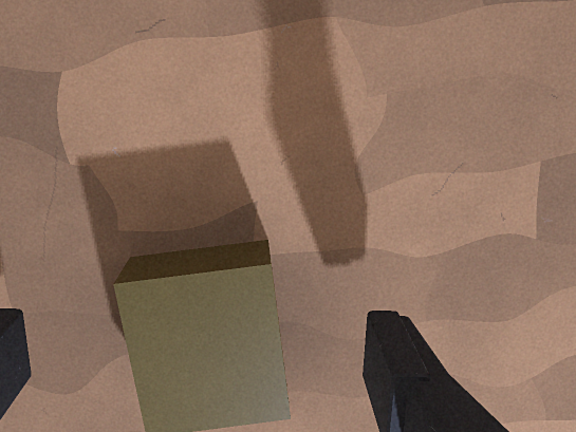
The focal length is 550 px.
The block at pixel column 204, row 338 appears at a camera distance of 125 mm.
The vector from the block at pixel column 204, row 338 to the point at column 90, row 358 has a length of 39 mm.
The z-distance from the camera to the point at column 63, row 395 is 146 mm.
From the viewpoint of this photo, the point at column 92, row 225 is 134 mm away.
Along the camera's viewing axis, the point at column 90, row 358 is 143 mm out.
